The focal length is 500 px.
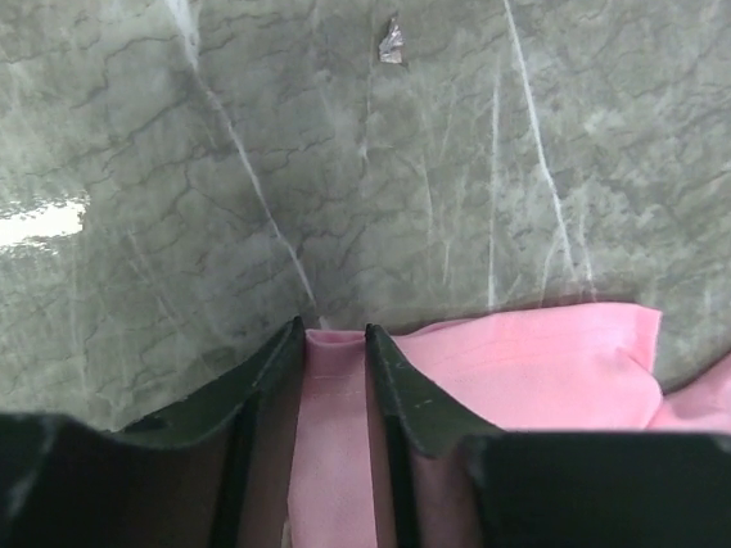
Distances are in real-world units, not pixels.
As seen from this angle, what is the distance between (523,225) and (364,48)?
0.083 m

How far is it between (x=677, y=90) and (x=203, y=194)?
18.8 cm

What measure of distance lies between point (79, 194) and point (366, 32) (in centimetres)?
9.1

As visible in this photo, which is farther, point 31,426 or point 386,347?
point 386,347

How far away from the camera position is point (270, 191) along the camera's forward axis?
0.143 m

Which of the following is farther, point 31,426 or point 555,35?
point 555,35

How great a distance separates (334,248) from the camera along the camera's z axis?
0.503 ft

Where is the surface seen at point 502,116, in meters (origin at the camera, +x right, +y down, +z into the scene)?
(0.046, -0.053, 0.170)

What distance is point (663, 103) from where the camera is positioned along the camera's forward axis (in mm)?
200

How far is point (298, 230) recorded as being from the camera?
5.82 inches

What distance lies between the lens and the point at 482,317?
0.179 metres

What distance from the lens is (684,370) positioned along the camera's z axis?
23.4 centimetres

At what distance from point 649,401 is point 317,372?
0.143 metres

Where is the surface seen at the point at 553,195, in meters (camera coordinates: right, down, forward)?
(0.068, -0.029, 0.185)

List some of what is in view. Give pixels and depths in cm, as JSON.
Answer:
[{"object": "small pale scrap", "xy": [392, 42], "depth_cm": 14.9}]

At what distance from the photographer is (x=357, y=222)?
155mm

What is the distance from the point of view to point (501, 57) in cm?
16.6
